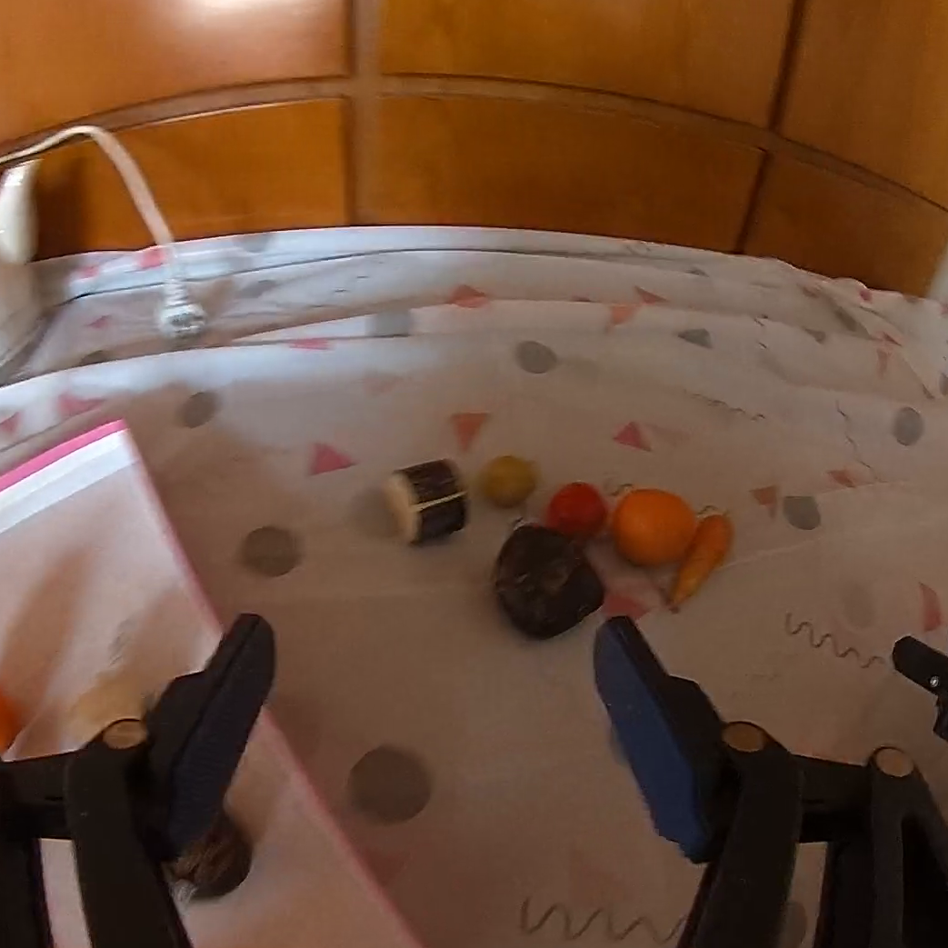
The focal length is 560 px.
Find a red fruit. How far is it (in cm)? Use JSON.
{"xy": [576, 509], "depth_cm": 26.4}
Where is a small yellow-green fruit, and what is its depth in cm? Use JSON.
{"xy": [508, 479], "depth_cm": 27.7}
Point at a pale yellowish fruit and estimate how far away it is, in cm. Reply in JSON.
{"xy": [108, 702], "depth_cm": 17.2}
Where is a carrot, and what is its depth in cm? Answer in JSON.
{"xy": [702, 554], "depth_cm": 25.4}
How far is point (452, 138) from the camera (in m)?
0.402
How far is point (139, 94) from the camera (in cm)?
32.7
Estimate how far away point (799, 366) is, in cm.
38.6
